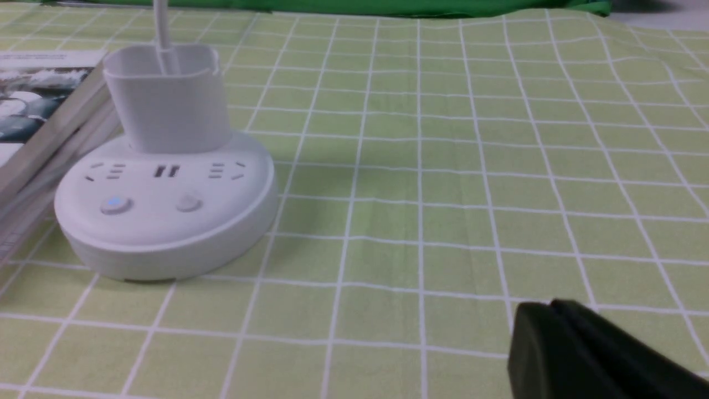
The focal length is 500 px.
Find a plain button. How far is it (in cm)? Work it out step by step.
Pixel: (117, 204)
Edge pixels: (101, 205), (131, 205)
Size in the image = 131 - 101 = 30 px
Physical size ≈ 1.7 cm
Depth = focal length · physical size / size in the image = 500 · 1.7 / 30 = 28.3 cm
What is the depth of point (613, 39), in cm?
54.4
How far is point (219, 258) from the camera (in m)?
0.297
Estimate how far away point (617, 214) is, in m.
0.342
